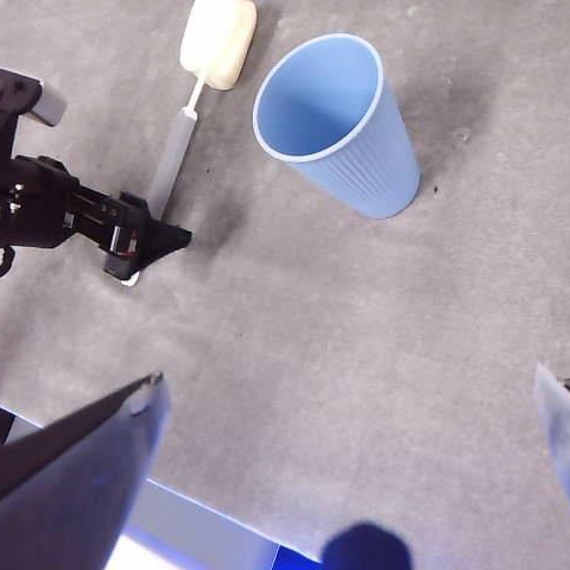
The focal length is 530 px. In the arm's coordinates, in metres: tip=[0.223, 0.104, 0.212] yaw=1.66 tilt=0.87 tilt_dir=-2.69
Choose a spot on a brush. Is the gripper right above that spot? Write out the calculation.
Brush: at (172, 154)
Spot straight below the gripper: (491, 468)
Gap right in the picture ≈ -0.258 m
Gap up in the picture ≈ 0.277 m
Picture right, in the arm's axes = (cos(yaw), sin(yaw)) = (cos(1.66), sin(1.66)) = (-0.089, 0.996)
Picture up, in the arm's axes = (-sin(yaw), cos(yaw)) = (-0.996, -0.089)
Move = gap right * picture right + gap up * picture up = -0.258 * (-0.089, 0.996) + 0.277 * (-0.996, -0.089) = (-0.253, -0.282) m
New position = tip + move = (0.223, 0.104) + (-0.253, -0.282) = (-0.030, -0.178) m
Distance to move = sqrt((-0.253)^2 + (-0.282)^2) = 0.379 m
Lined up (within 0.02 m)? 0.379 >= 0.02, so no
